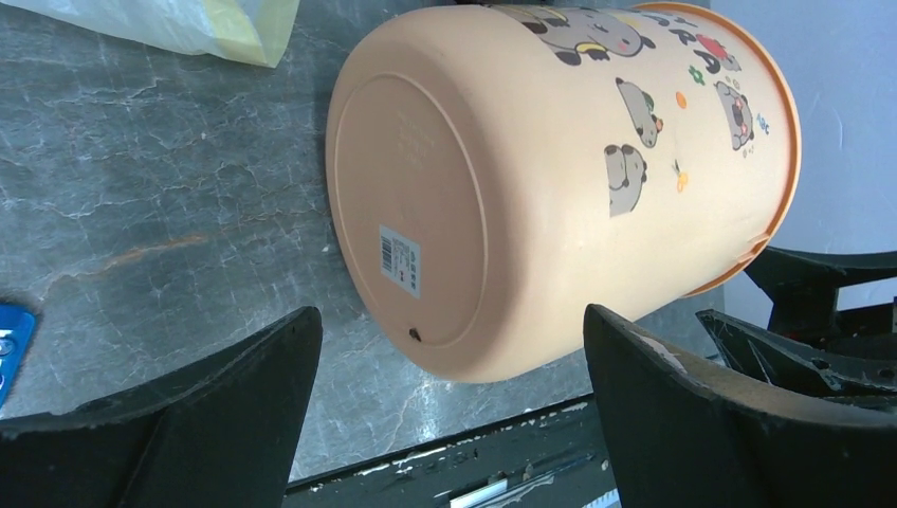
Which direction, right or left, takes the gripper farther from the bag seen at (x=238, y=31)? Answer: right
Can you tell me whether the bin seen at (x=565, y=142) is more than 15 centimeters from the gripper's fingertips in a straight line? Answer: No
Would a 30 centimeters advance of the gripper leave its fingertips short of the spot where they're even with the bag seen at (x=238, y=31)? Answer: No
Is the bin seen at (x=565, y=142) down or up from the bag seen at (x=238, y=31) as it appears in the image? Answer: down
